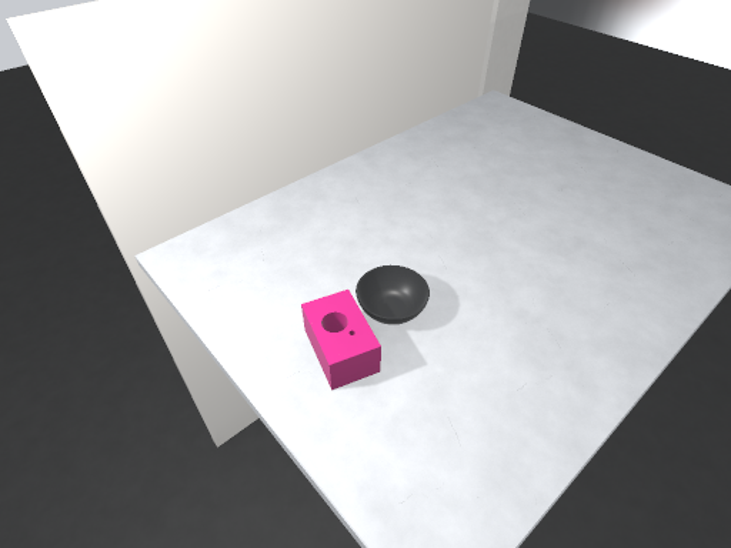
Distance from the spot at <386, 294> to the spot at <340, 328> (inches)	4.9 inches
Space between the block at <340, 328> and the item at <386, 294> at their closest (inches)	0.4 inches
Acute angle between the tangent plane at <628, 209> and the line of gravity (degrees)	90°
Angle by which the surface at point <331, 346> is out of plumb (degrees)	89°
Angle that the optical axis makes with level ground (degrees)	45°
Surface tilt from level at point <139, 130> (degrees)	90°
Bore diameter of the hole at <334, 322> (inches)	1.6 inches
